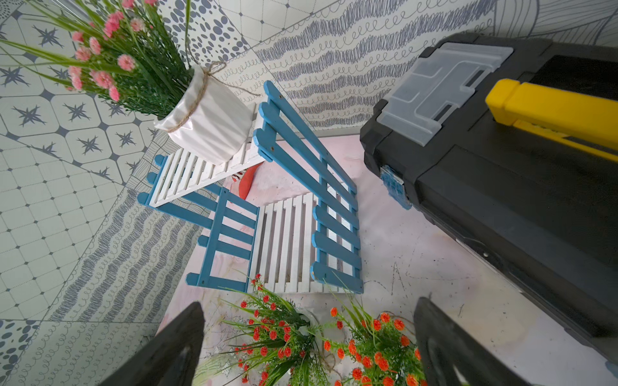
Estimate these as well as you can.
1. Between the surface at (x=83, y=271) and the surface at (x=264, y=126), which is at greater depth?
The surface at (x=83, y=271).
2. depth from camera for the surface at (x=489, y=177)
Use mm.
196 millimetres.
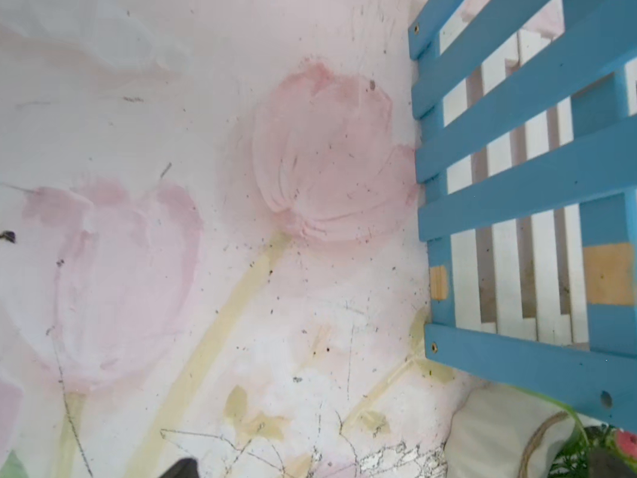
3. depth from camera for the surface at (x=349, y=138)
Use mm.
257 millimetres.
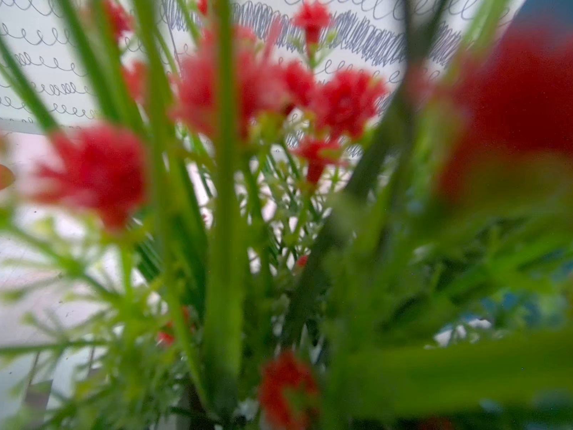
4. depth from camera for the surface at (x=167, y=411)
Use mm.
69 millimetres.
